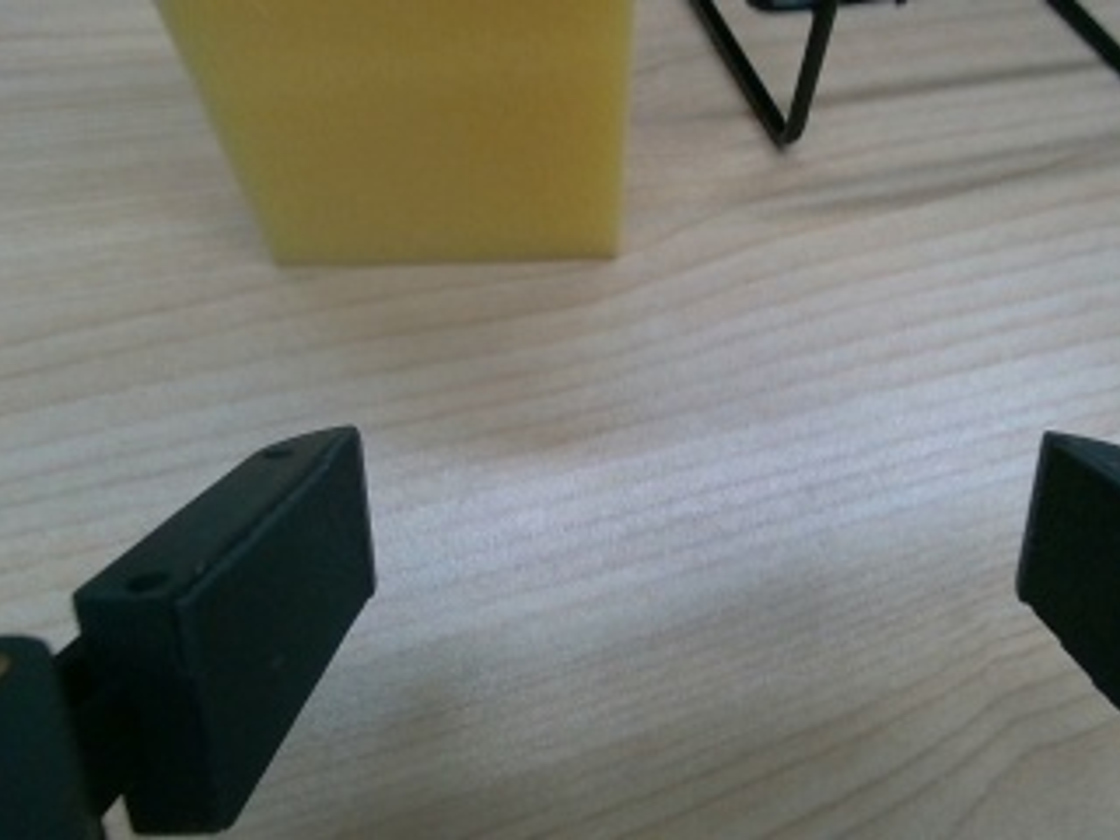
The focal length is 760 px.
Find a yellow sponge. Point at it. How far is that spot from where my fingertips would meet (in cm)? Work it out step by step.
Where the fingertips would meet: at (688, 471), depth ≈ 11.4 cm
Yellow sponge: at (414, 120), depth ≈ 12.4 cm
Ahead = object depth - fingertip depth = 12.4 - 11.4 = 1.0 cm
Right of the fingertips ≈ -4.4 cm
Down from the fingertips ≈ -5.7 cm
Distance = sqrt(ahead^2 + right^2 + down^2) = sqrt(1.0^2 + (-4.4)^2 + (-5.7)^2) = 7.3 cm
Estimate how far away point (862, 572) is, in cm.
12.7
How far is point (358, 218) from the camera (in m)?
0.141
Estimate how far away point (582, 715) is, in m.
0.112
